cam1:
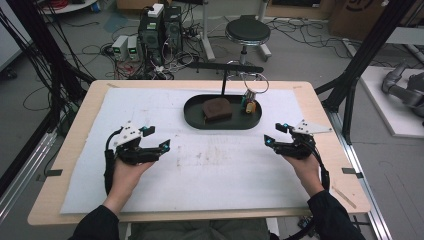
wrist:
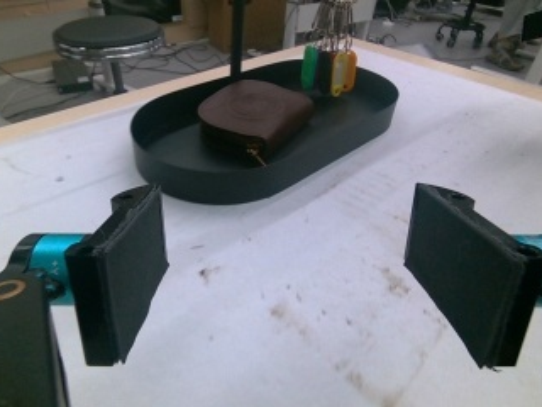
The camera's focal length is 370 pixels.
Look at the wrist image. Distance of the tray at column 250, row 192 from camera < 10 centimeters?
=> No
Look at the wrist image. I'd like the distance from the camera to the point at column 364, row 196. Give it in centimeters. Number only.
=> 30
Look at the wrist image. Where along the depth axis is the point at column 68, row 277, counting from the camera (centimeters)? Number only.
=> 7
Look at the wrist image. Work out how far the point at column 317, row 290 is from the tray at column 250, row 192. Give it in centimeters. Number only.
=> 9
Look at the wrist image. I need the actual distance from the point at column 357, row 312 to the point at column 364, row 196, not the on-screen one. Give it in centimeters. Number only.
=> 11
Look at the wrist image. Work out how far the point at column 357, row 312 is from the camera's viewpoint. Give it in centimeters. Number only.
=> 21
